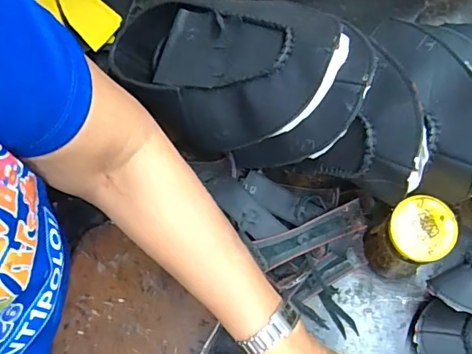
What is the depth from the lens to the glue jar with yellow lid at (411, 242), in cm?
44.0
